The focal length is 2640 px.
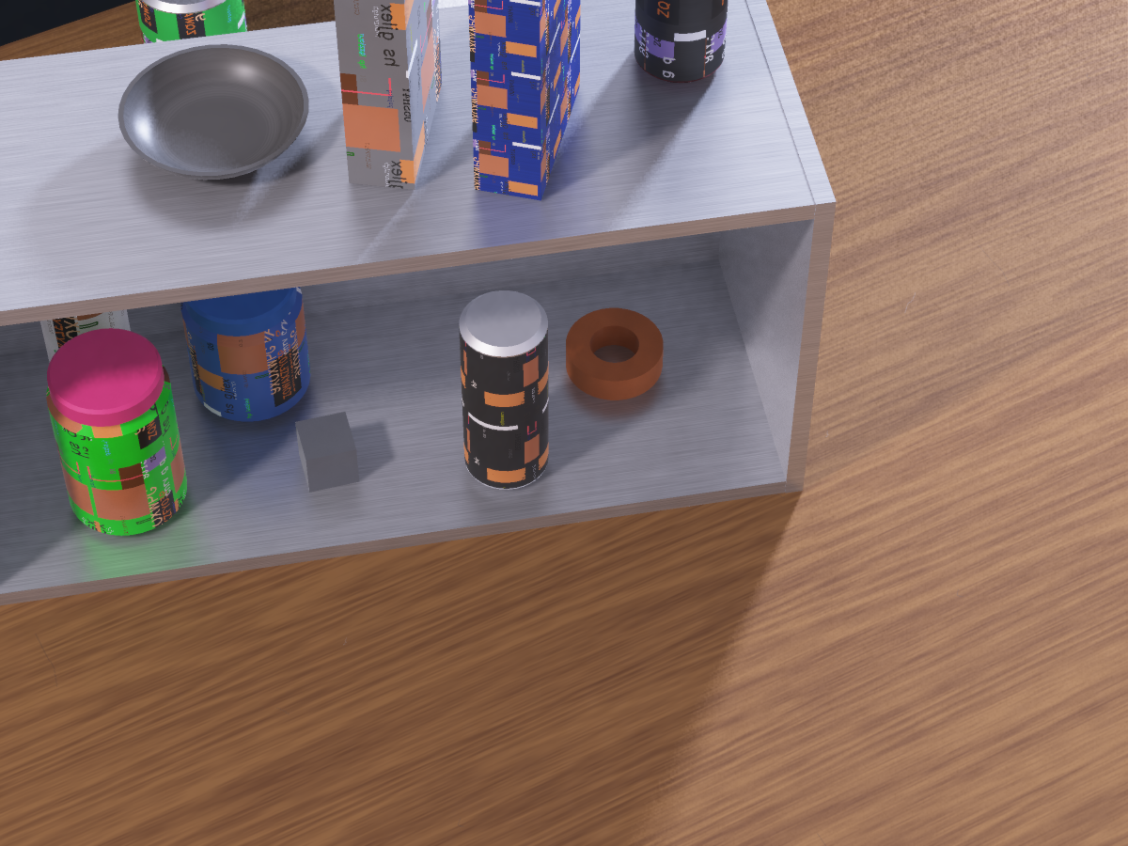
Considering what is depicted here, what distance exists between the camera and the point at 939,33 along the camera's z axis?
1945mm

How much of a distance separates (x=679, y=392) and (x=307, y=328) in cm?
25.0

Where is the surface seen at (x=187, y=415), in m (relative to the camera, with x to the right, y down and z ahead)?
(-0.242, -0.005, 1.693)

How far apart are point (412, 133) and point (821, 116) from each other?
0.523 metres

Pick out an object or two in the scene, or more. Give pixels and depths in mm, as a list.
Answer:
- bowl (213, 111): 1511 mm
- block (327, 451): 1633 mm

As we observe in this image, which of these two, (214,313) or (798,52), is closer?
(214,313)

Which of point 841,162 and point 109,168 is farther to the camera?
point 841,162

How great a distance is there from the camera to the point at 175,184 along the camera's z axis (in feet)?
4.850

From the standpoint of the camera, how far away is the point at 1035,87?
1.908 m

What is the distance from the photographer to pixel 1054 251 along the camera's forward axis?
1.804 metres

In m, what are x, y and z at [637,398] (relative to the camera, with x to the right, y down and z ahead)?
(0.048, -0.016, 1.703)

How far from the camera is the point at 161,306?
5.641 feet

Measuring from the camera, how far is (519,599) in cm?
161.5

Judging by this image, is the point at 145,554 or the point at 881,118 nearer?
the point at 145,554

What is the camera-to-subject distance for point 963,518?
5.432 ft

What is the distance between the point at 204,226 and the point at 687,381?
386 millimetres

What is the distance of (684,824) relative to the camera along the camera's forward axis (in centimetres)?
151.3

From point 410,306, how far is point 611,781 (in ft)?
1.261
